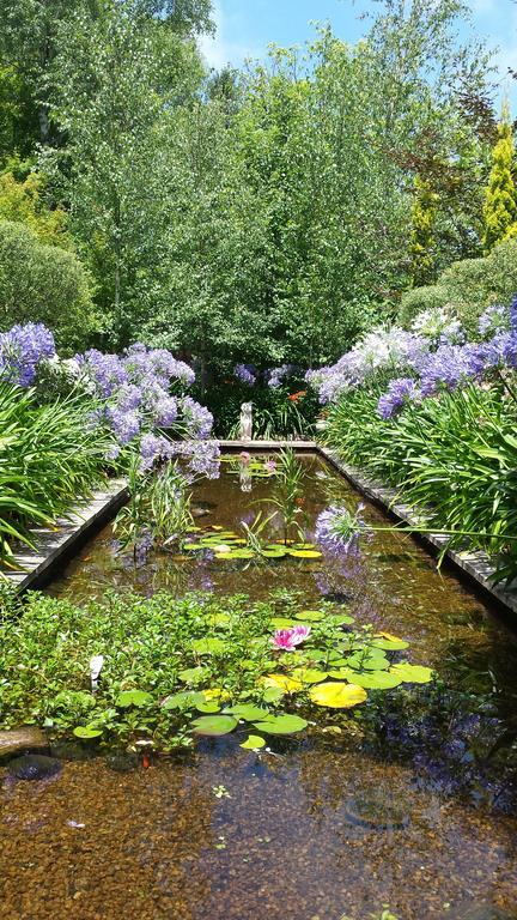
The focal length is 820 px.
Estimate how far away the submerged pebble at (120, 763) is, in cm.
304.3
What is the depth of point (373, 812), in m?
2.750
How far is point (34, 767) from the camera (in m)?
2.980
